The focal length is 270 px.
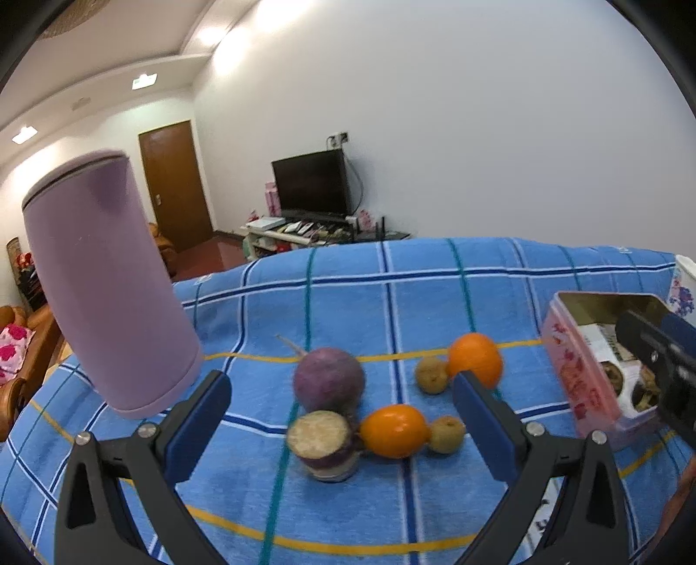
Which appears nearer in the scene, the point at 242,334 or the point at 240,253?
the point at 242,334

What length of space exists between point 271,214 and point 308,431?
2.424 m

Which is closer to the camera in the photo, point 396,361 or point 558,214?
point 396,361

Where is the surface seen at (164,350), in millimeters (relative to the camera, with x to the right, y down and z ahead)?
(-159, 48, 198)

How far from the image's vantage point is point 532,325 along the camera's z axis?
0.734 ft

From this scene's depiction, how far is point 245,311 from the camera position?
11.00 inches

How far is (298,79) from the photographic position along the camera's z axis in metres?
1.516

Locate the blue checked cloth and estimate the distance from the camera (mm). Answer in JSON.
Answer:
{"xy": [392, 304], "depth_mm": 253}

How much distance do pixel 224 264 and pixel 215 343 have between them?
2.904m

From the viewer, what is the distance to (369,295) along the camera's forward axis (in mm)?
259

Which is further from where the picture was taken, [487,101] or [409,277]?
[487,101]

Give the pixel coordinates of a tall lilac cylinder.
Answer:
(105, 313)

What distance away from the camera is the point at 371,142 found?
56.18 inches

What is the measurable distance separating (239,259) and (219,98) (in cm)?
215.1

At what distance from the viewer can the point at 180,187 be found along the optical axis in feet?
11.097

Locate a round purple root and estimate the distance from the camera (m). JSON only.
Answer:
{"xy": [329, 380], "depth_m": 0.161}

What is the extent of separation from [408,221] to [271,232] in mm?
1030

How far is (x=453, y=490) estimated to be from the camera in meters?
0.117

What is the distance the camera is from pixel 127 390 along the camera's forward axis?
0.171 metres

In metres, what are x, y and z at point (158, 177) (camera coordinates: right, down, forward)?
(-2.808, -1.847, 3.078)
